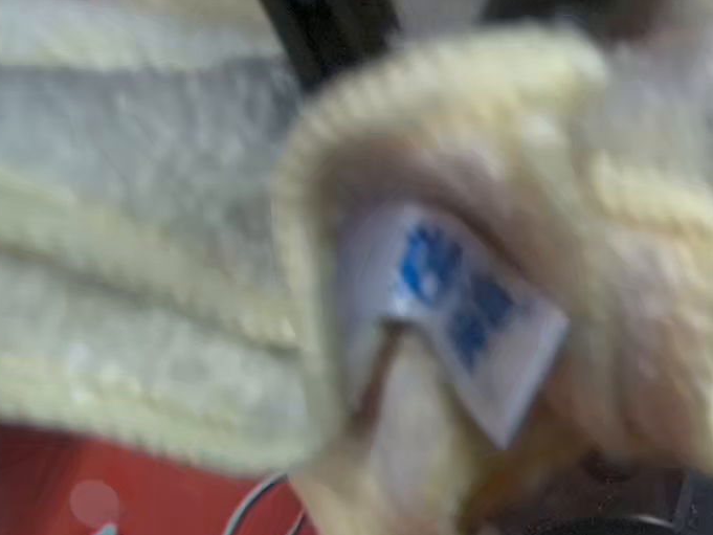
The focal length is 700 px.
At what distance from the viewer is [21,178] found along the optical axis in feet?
0.272

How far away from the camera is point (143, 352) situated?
84mm

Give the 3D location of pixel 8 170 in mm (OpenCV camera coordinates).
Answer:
(-30, -7, 83)

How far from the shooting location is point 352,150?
73mm

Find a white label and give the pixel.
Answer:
(458,312)

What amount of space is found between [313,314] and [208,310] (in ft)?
0.038

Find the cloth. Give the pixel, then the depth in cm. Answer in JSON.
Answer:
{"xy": [35, 240], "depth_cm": 8.4}

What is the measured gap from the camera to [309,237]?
0.076 meters

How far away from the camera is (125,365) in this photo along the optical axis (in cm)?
8.4

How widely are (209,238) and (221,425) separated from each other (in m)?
0.018

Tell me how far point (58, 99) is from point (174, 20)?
1.7cm

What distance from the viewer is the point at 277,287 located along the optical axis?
0.266ft

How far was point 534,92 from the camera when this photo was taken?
6.5cm

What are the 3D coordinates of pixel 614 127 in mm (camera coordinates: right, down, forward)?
(24, -13, 65)

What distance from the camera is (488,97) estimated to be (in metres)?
0.066

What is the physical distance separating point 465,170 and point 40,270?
0.143 feet

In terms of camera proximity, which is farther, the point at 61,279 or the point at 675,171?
the point at 61,279
